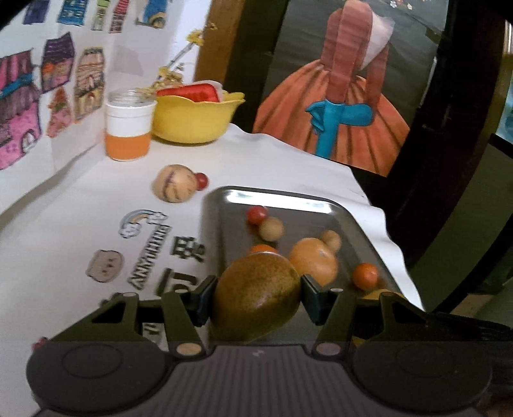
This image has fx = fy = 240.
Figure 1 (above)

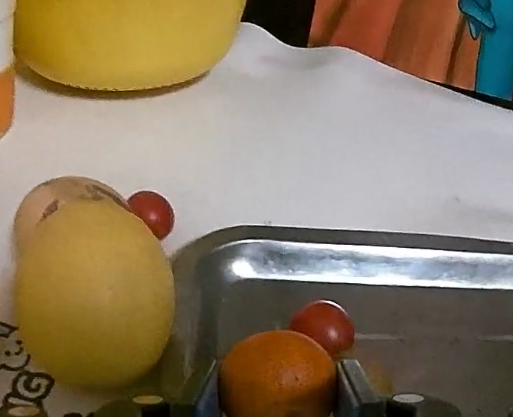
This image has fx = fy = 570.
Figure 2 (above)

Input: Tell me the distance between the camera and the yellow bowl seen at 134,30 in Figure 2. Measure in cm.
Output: 32.7 cm.
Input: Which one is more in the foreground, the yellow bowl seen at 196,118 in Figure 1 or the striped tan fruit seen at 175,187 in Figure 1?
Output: The striped tan fruit.
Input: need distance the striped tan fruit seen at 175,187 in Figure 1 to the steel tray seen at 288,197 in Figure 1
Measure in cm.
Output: 15.5 cm.
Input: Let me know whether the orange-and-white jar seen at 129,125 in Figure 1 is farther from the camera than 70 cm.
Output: No.
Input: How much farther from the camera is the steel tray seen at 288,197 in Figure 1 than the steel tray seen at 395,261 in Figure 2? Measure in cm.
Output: 7.4 cm.
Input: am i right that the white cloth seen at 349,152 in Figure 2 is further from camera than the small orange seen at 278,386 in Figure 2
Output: Yes.
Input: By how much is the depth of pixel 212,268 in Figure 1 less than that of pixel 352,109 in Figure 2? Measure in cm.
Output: 21.8 cm.
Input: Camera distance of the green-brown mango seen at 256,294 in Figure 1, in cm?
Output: 11.4 cm.
